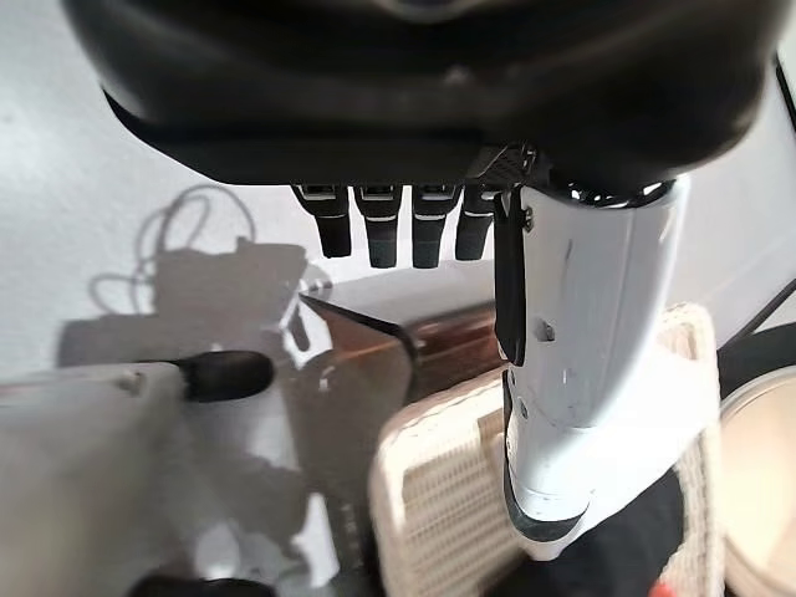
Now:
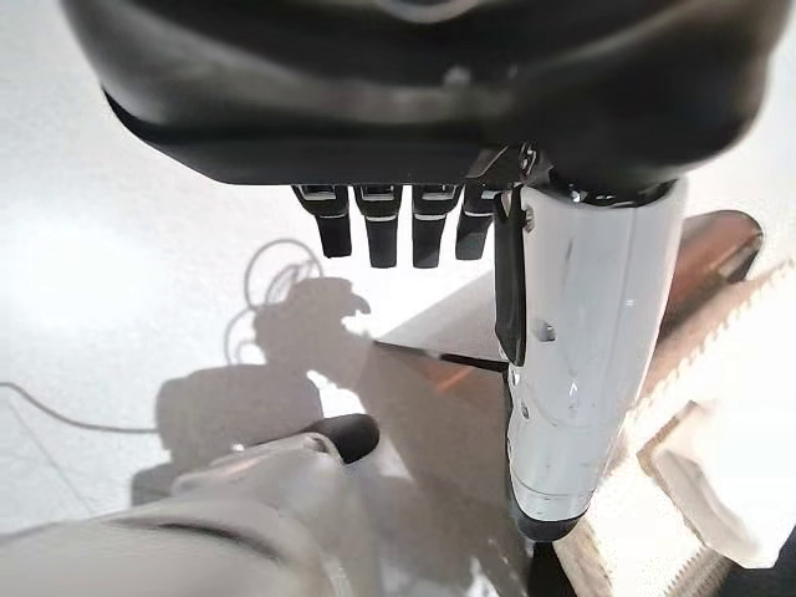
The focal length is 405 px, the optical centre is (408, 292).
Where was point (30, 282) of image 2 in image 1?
out of view
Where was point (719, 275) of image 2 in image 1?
hidden
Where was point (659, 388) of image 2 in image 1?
hidden
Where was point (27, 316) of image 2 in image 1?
out of view
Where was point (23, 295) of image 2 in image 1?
out of view
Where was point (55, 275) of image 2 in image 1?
out of view
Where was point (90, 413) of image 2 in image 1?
out of view
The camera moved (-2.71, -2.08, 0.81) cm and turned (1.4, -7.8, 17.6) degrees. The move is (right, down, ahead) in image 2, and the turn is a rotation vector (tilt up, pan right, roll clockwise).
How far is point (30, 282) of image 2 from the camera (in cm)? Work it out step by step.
In image 1: out of view, so can't triangulate
Depth by eye ≈ 56.3 cm
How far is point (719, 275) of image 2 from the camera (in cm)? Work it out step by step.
In image 1: hidden, so can't triangulate
Depth by eye ≈ 33.8 cm
